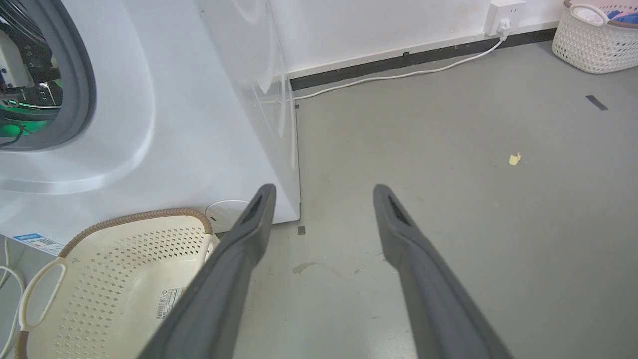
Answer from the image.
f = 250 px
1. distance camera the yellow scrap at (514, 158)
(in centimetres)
The range from the camera to the yellow scrap at (514, 158) is 54.9 centimetres.
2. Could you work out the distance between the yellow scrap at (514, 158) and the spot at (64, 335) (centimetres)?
The 3D distance between the yellow scrap at (514, 158) and the spot at (64, 335) comes to 94.5 centimetres.
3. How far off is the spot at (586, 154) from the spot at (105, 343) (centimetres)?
From the spot at (105, 343) to the spot at (586, 154) it is 107.5 centimetres.
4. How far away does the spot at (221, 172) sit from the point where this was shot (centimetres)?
Along the camera's viewing axis, the spot at (221, 172) is 37.2 centimetres out.
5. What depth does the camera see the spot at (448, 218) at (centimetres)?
Seen from the camera, the spot at (448, 218) lies at a depth of 49.5 centimetres.
